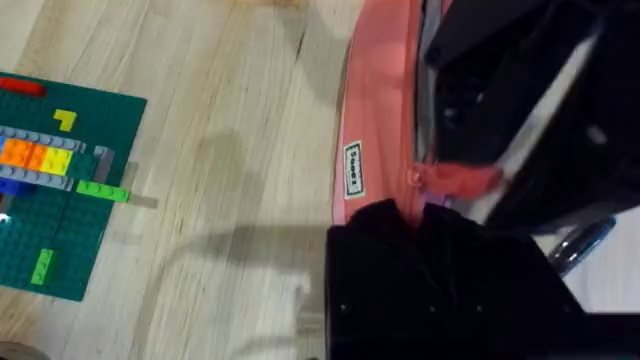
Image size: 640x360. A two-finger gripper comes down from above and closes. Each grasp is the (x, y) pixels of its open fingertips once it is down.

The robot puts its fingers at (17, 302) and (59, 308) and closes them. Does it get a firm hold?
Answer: No

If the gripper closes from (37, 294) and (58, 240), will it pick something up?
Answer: Yes

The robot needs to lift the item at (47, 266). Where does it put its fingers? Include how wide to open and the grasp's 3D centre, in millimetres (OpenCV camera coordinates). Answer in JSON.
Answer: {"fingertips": [[29, 264], [70, 270]], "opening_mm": 31, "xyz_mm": [-195, 61, 265]}

